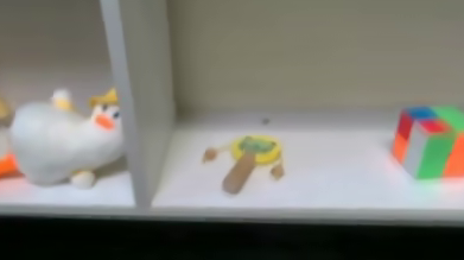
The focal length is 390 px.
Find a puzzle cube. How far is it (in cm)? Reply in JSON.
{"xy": [438, 134], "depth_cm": 33.2}
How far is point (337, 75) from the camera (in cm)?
46.9
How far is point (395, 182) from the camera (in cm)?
35.9
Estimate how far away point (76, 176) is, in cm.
36.8
